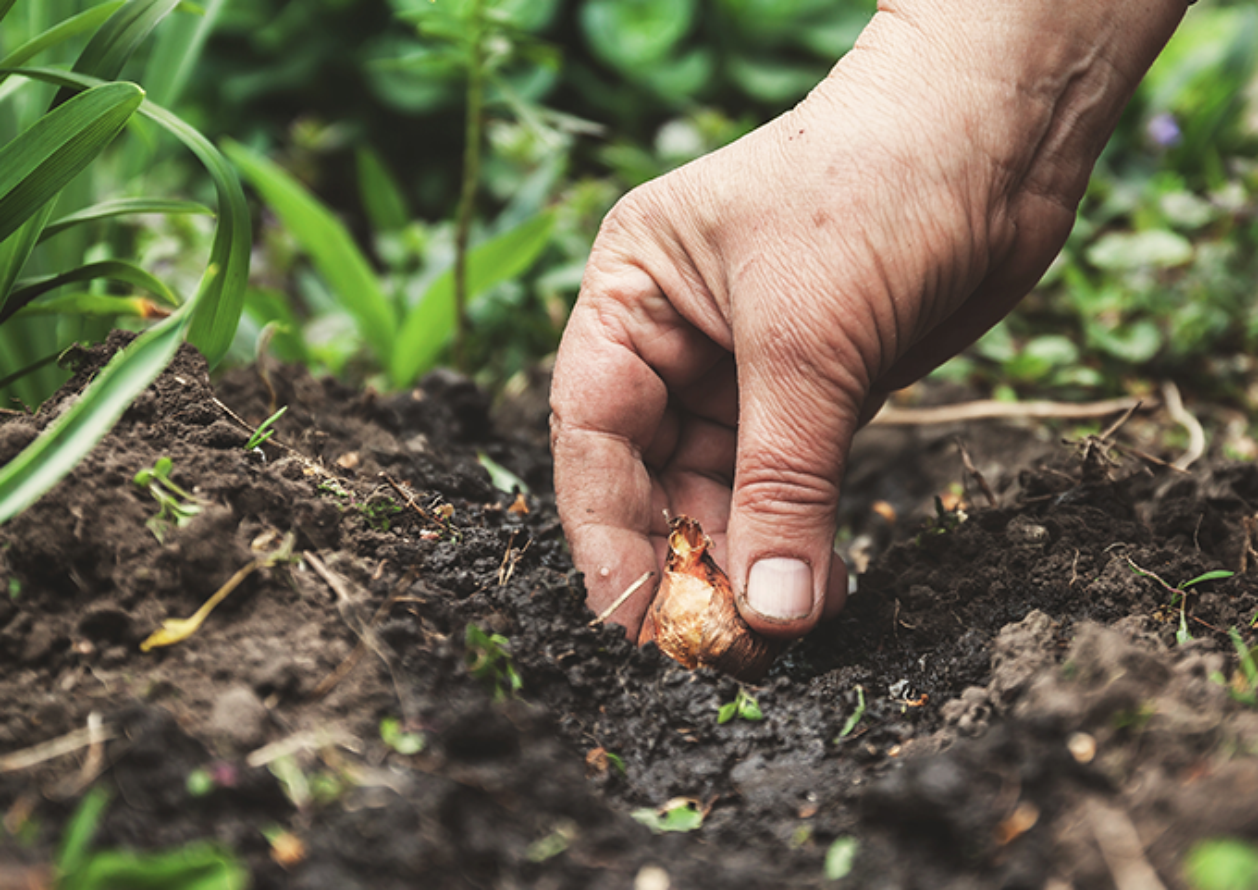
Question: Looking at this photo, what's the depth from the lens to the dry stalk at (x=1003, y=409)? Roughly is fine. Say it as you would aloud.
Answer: Three hundred fifty-two millimetres

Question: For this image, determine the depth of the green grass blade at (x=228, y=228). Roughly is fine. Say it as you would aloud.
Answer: Two hundred thirty-eight millimetres

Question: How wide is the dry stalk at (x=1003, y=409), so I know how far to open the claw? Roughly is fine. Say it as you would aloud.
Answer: Five millimetres

